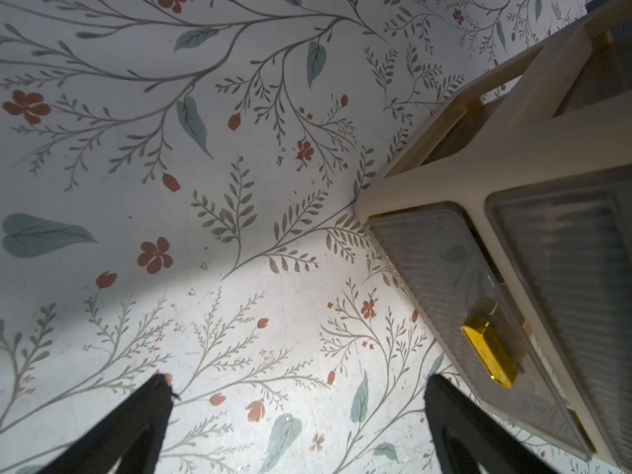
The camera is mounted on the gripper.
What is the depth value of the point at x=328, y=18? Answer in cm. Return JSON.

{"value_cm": 19.1}

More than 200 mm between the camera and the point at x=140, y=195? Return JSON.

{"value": false}

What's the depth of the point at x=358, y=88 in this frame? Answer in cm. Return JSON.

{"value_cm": 20.2}

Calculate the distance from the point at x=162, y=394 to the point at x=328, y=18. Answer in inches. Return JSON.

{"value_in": 9.1}

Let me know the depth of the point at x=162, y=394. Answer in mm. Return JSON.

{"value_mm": 87}

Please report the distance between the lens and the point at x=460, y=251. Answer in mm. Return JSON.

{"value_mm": 138}

